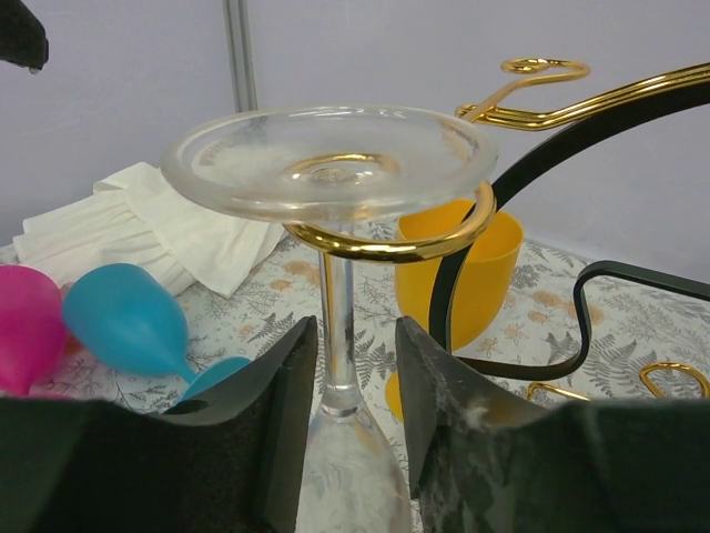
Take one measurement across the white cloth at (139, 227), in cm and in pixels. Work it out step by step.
Actual span ≈ 33.4 cm
Opposite edges: (31, 218), (280, 239)
Span in pixels = √((280 - 31)² + (239 - 218)²) = 250 px
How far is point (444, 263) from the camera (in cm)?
21.5
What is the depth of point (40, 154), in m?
0.592
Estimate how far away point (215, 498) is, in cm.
5.7
